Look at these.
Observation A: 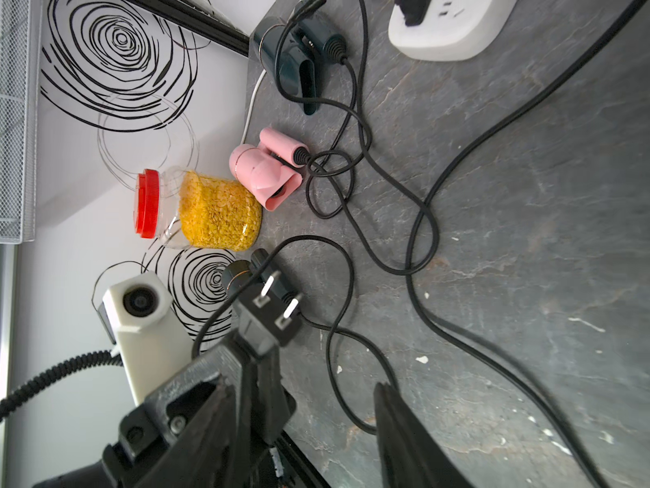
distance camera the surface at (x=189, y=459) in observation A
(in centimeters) 6.0
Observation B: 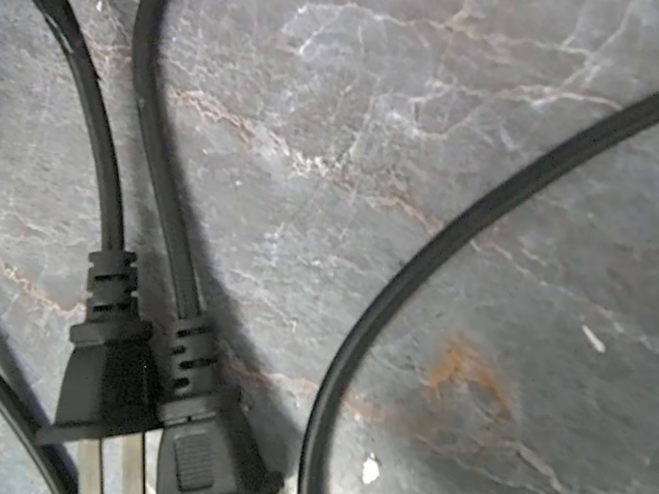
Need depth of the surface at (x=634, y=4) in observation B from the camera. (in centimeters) 11.5
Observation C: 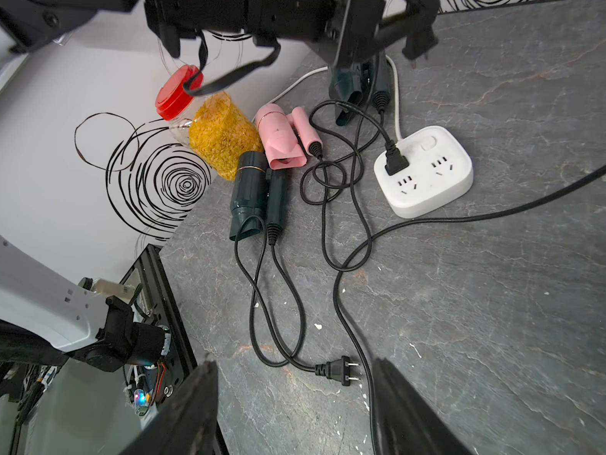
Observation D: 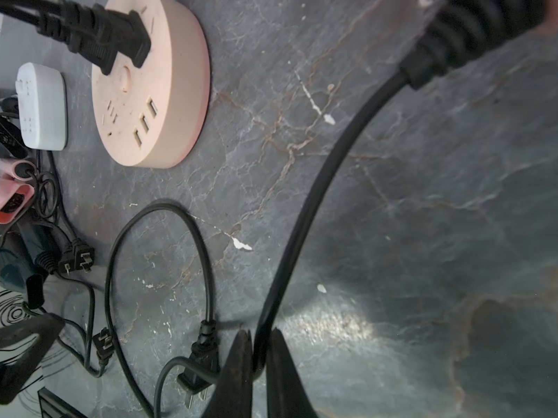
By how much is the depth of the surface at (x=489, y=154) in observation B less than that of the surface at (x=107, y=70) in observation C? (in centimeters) 38.9
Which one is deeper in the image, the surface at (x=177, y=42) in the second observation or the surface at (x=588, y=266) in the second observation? surface at (x=177, y=42) in the second observation
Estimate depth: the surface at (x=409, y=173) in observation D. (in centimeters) 9.6
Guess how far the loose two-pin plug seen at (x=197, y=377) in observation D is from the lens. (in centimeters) 15.5
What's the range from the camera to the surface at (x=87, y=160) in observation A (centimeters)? 49.7
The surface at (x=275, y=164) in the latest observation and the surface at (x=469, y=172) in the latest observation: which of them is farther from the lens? surface at (x=275, y=164) in the latest observation
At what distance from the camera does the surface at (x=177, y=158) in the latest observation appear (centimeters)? 16.1
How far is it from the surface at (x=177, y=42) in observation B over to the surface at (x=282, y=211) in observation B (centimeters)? 4.8
